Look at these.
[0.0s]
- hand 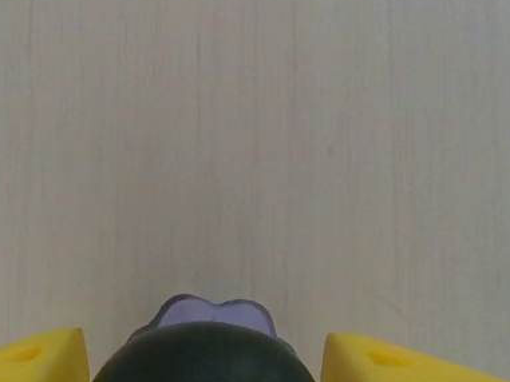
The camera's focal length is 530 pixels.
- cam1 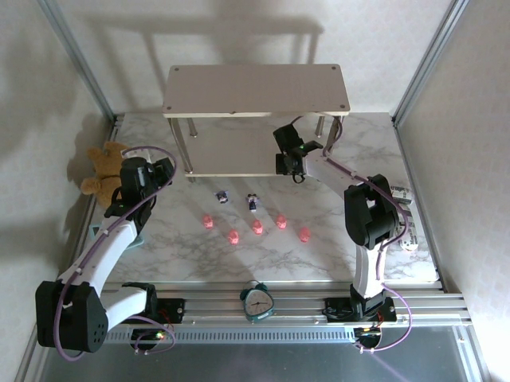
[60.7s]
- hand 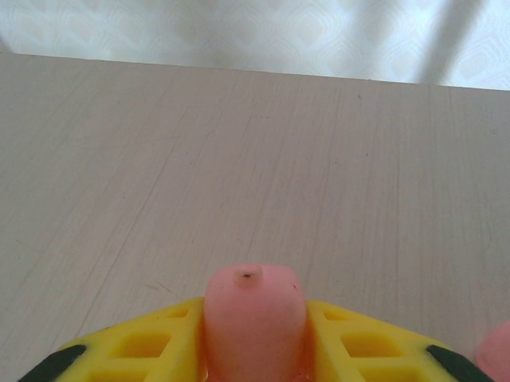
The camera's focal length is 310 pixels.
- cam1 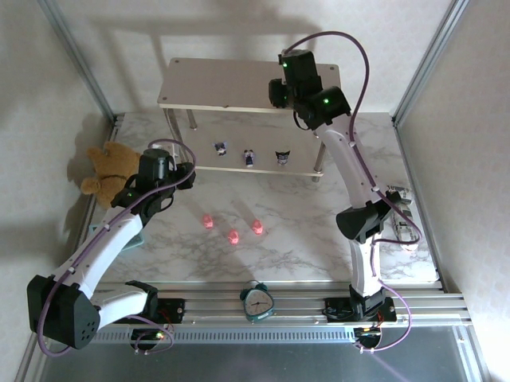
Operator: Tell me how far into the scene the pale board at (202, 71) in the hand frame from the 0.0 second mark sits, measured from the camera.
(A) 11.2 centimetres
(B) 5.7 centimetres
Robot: A
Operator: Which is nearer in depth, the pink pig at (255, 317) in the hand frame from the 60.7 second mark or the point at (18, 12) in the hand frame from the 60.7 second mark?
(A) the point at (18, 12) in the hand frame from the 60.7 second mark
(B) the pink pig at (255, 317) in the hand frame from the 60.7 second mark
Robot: B
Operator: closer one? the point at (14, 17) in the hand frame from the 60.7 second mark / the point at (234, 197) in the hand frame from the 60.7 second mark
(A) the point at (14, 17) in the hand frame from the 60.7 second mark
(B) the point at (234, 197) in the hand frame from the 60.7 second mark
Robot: B
